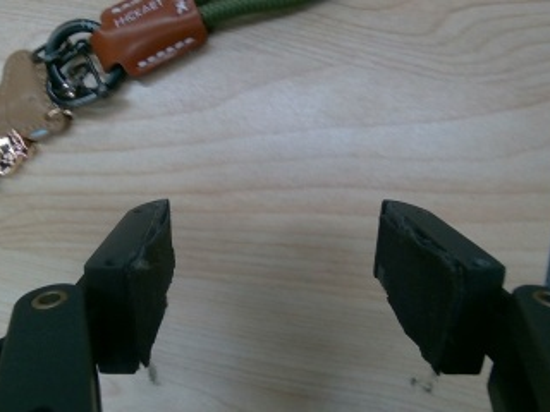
- What's the z-distance of the brown leather tag at column 152, row 35 from the camera?
- Around 12.6 centimetres
- In terms of distance from the camera, does the spot at column 136, row 301 exceed the spot at column 152, row 71?
- No
- In the actual world, the brown leather tag at column 152, row 35 is how far from the spot at column 136, row 301?
- Around 9.7 centimetres
- distance the spot at column 83, row 112 and the spot at column 516, row 196
- Around 16.4 centimetres
- Find the distance between the spot at column 334, row 224 and the spot at column 152, row 71.
- Around 8.9 centimetres
- is the camera less than 30 centimetres away from the spot at column 83, row 112
- Yes
